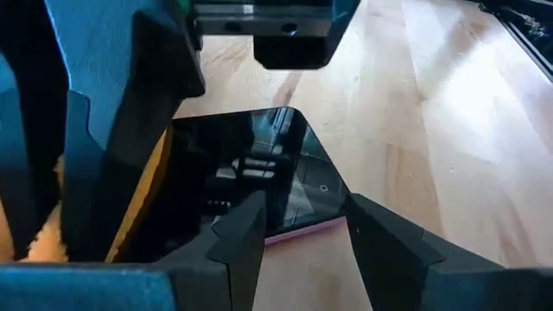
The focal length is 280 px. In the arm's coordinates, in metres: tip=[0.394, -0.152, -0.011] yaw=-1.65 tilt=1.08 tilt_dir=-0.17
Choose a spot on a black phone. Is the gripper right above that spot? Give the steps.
Black phone: at (258, 176)
Going straight down, the gripper lands at: (304, 206)
Error right in the picture: about -0.019 m
Error up in the picture: about 0.013 m
Picture right, in the arm's axes = (cos(yaw), sin(yaw)) = (cos(-1.65), sin(-1.65)) = (-0.079, -0.997)
Picture up, in the arm's axes = (-sin(yaw), cos(yaw)) = (0.997, -0.079)
Move = error right * picture right + error up * picture up = -0.019 * (-0.079, -0.997) + 0.013 * (0.997, -0.079) = (0.014, 0.018) m
Target = tip + move = (0.394, -0.152) + (0.014, 0.018) = (0.408, -0.134) m
Distance to move = sqrt(0.014^2 + 0.018^2) = 0.023 m
Lined up (within 0.02 m)? 0.023 >= 0.02, so no
